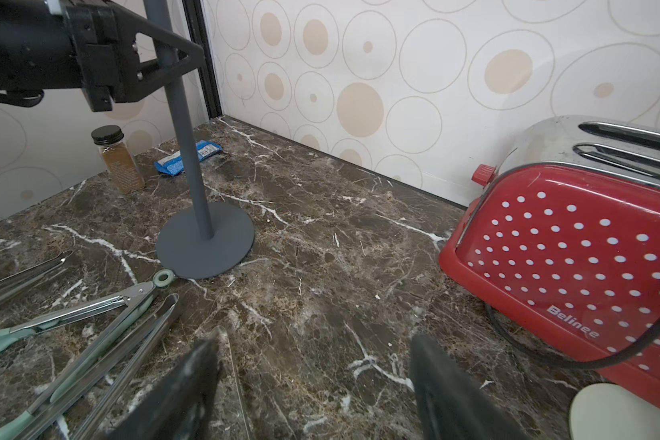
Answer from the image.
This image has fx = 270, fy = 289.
How far forward of the tool tip is the red-and-steel toaster, along the tool axis? Tell me briefly. The red-and-steel toaster: 15 centimeters.
Which way to the red-and-steel toaster from the tool tip, left or right? Answer in a sentence. Pretty sure it's right.
